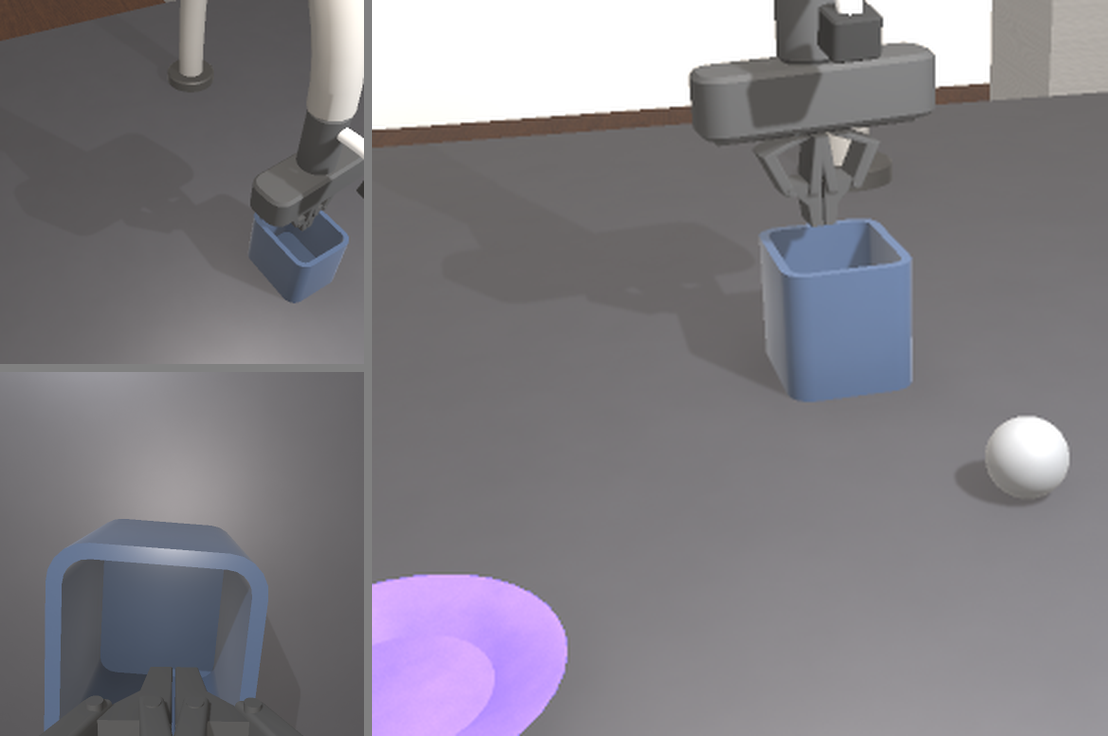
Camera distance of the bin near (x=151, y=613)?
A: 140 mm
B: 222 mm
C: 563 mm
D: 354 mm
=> B
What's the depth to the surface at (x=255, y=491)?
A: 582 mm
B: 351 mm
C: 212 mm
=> C
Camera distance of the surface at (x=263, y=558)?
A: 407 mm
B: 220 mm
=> B
